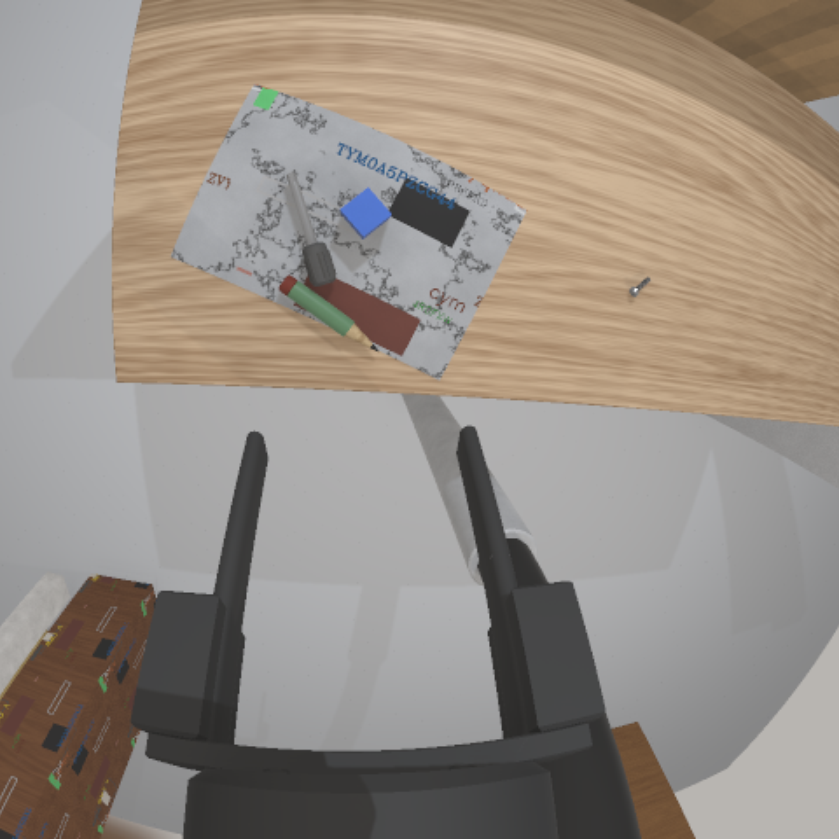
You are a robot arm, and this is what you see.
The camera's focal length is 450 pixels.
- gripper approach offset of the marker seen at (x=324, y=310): 27.0 centimeters
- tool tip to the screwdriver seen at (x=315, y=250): 29.2 centimeters
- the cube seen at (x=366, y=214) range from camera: 36.8 centimeters
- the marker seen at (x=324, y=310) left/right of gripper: left
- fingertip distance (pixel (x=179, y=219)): 37.4 centimeters
